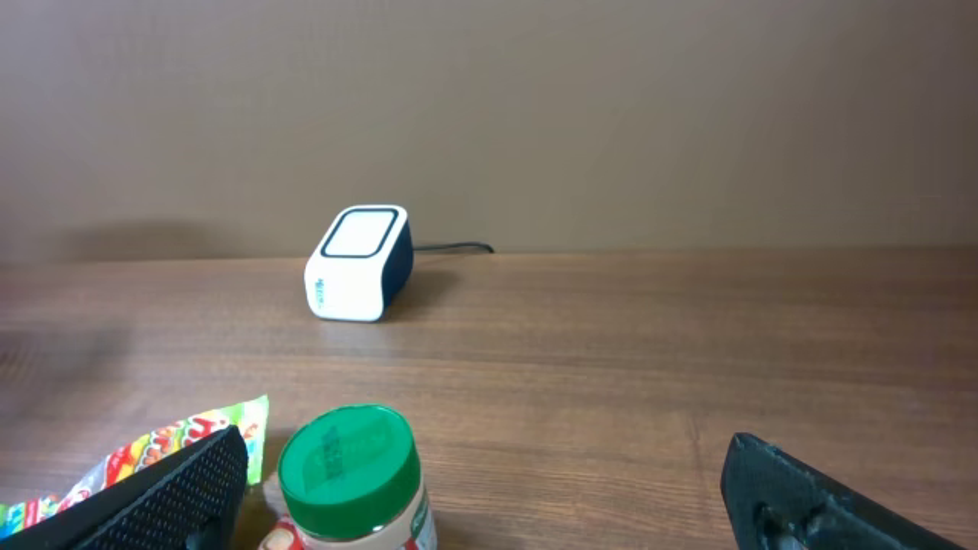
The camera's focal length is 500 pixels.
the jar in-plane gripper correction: left: 5.9 cm and down: 10.4 cm
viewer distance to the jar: 22.0 cm
